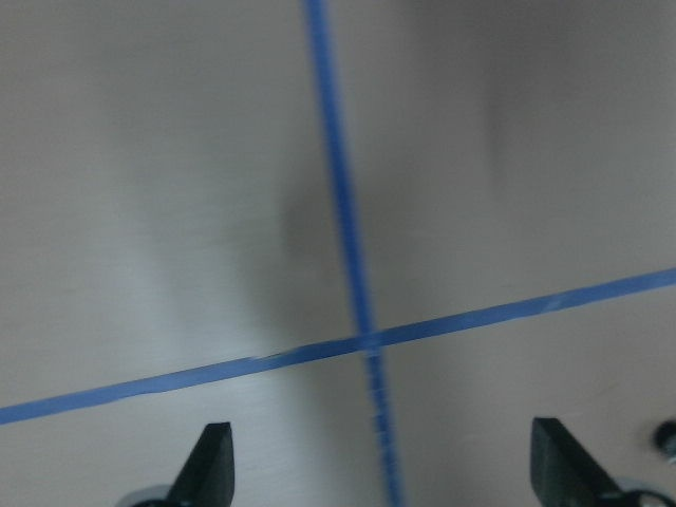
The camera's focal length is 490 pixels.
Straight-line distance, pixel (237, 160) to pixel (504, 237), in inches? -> About 5.8 in, straight-line.
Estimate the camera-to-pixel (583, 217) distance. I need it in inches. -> 10.4 in, roughly.
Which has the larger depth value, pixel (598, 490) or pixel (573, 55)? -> Pixel (573, 55), by depth.
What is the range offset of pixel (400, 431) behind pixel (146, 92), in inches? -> 2.0 in behind.
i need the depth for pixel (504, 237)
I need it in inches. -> I'd say 10.4 in.
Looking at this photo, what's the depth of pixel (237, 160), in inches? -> Roughly 9.8 in.
